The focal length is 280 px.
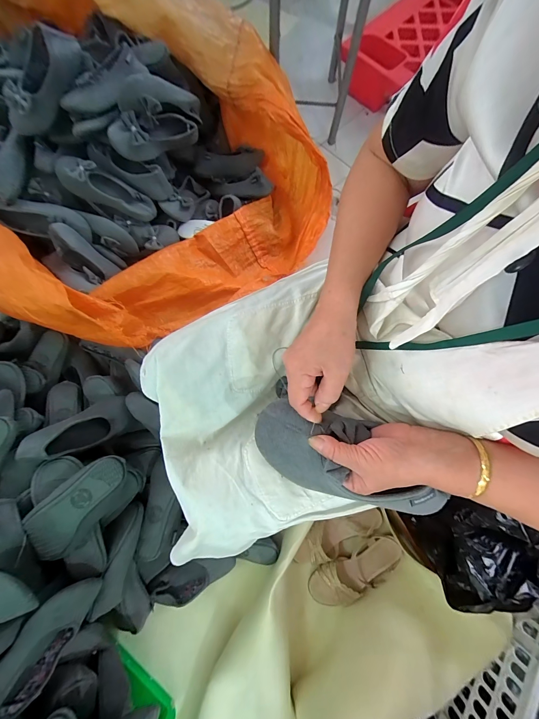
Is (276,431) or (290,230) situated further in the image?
(290,230)

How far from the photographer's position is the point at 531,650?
49.5 centimetres

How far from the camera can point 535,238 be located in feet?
0.510

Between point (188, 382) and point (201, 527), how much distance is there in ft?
0.594

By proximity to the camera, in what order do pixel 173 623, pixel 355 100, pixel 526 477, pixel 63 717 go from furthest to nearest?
pixel 355 100
pixel 173 623
pixel 63 717
pixel 526 477

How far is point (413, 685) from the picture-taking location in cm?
53.5

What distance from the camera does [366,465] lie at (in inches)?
11.00

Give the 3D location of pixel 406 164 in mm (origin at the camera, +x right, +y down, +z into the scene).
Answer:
(140, -199, 288)

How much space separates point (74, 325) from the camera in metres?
0.616

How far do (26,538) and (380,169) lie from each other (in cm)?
79.3

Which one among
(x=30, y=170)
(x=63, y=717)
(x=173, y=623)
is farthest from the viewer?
(x=30, y=170)

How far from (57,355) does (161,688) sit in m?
0.843

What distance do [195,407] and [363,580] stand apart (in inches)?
24.50

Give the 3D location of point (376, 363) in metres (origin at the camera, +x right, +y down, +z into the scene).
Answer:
(0.119, 0.004, 0.316)

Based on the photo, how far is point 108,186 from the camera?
77.8 centimetres

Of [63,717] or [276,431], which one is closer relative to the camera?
[276,431]

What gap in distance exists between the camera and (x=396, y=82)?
1006 millimetres

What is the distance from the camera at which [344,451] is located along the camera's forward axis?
0.294 m

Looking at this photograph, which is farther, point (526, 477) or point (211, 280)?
point (211, 280)

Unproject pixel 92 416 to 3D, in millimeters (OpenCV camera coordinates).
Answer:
(-403, 130, 643)

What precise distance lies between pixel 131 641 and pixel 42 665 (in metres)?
0.199

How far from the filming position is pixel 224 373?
39.5 cm

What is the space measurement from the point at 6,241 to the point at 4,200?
0.573 feet
